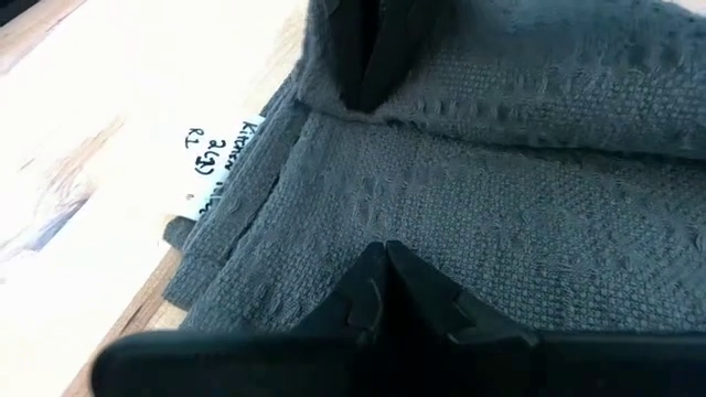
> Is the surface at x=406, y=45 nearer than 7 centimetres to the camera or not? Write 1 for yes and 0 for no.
0
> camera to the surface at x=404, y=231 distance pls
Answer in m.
Roughly 0.111 metres.
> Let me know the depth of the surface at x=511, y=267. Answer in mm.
Roughly 101 millimetres.
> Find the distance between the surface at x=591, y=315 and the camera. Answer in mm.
Roughly 94 millimetres.
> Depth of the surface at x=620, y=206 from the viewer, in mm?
Roughly 107 millimetres.
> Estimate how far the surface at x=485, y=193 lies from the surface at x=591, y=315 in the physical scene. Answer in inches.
Roughly 1.7 inches.
